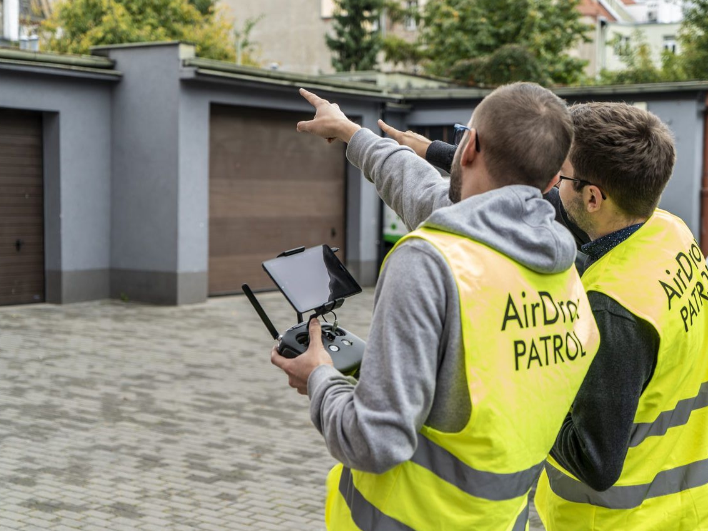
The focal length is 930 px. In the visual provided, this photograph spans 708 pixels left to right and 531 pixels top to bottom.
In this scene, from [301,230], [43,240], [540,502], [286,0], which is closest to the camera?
[540,502]

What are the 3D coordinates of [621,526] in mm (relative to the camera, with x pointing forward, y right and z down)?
(2404, 692, 675)

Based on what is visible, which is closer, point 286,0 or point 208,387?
point 208,387

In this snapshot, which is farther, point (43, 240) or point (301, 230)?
point (301, 230)

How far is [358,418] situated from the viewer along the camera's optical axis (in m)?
1.77

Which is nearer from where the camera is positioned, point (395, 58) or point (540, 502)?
point (540, 502)

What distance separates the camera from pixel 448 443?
1824mm

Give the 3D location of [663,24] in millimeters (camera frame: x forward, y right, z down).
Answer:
(62927, 20919, -16336)

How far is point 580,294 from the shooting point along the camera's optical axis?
2.10 m

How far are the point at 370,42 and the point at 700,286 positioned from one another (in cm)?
4090

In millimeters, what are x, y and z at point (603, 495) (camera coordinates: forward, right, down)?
(2407, 646, 595)

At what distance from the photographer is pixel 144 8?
33432 mm

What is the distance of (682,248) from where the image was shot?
98.9 inches

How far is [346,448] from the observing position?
5.92 feet

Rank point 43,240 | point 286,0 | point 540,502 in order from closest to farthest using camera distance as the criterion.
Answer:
point 540,502
point 43,240
point 286,0

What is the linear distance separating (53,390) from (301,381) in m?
6.96

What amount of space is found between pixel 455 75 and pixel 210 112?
60.7 ft

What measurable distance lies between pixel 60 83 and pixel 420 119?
7.17 metres

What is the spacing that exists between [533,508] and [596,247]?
4.14 meters

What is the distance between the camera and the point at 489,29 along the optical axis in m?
33.1

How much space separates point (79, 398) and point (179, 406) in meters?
0.93

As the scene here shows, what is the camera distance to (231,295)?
15.5m

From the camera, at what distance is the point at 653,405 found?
94.2 inches
